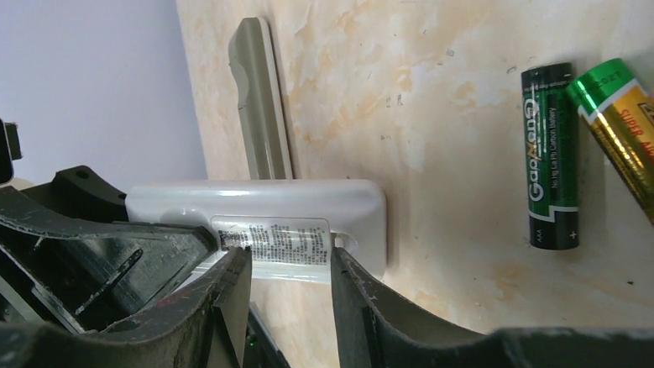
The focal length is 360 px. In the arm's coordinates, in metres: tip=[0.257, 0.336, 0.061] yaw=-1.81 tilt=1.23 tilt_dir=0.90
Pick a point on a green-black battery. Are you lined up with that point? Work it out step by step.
Green-black battery: pixel (548, 108)
Going straight down, the gripper lands at: (317, 247)
Gap right in the picture ≈ 0.062 m
Gap up in the picture ≈ 0.069 m
Picture right, in the arm's axes = (cos(yaw), sin(yaw)) = (cos(-1.81), sin(-1.81)) = (-0.237, -0.972)
Picture up, in the arm's axes = (-sin(yaw), cos(yaw)) = (0.972, -0.237)
Move = gap right × picture right + gap up × picture up = 0.062 × (-0.237, -0.972) + 0.069 × (0.972, -0.237) = (0.052, -0.077) m
Target = tip + move = (0.257, 0.336) + (0.052, -0.077) = (0.309, 0.259) m
Length of the move = √(0.052² + (-0.077)²) = 0.093 m
Lined up (within 0.02 m)? 0.093 ≥ 0.02, so no
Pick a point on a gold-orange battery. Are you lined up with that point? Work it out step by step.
Gold-orange battery: pixel (610, 97)
Going straight down, the gripper lands at: (317, 247)
Gap right in the picture ≈ 0.074 m
Gap up in the picture ≈ 0.074 m
Picture right, in the arm's axes = (cos(yaw), sin(yaw)) = (cos(-1.81), sin(-1.81)) = (-0.237, -0.972)
Picture up, in the arm's axes = (-sin(yaw), cos(yaw)) = (0.972, -0.237)
Move = gap right × picture right + gap up × picture up = 0.074 × (-0.237, -0.972) + 0.074 × (0.972, -0.237) = (0.054, -0.089) m
Target = tip + move = (0.257, 0.336) + (0.054, -0.089) = (0.311, 0.247) m
Length of the move = √(0.054² + (-0.089)²) = 0.104 m
Lined up (within 0.02 m)? 0.104 ≥ 0.02, so no
